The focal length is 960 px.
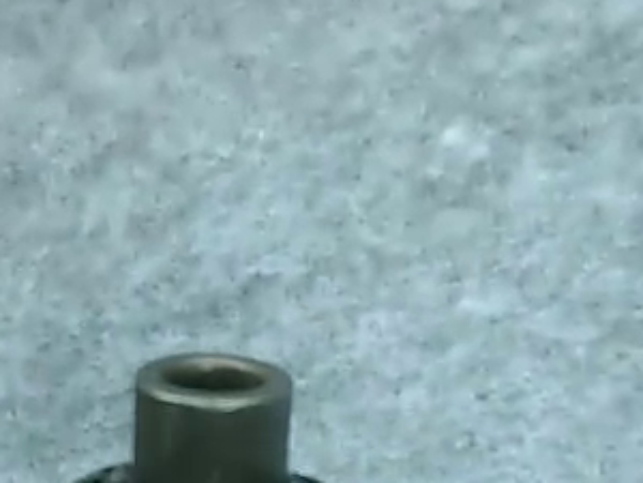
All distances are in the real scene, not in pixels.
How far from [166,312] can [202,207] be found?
20 millimetres

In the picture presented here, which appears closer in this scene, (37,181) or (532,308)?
(532,308)

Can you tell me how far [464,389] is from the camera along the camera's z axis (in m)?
0.158

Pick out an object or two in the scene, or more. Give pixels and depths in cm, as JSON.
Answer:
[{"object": "sleeve", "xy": [208, 443], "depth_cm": 10.1}]

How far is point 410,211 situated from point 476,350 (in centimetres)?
2.7

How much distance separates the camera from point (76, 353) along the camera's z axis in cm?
17.0

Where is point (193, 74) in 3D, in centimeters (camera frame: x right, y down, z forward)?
(-2.4, -3.1, 18.4)

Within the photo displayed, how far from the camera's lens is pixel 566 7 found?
177 mm

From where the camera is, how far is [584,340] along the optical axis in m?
0.158

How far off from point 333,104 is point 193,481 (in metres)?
0.093

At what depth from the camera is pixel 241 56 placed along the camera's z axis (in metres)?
0.184

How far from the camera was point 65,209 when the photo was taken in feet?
0.588

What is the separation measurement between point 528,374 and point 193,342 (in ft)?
0.186

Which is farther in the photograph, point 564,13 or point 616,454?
point 564,13

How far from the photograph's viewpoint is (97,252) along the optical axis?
17.6 centimetres

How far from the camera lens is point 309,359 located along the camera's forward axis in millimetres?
164

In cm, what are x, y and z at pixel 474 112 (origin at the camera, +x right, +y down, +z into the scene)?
(2.7, -2.2, 17.4)
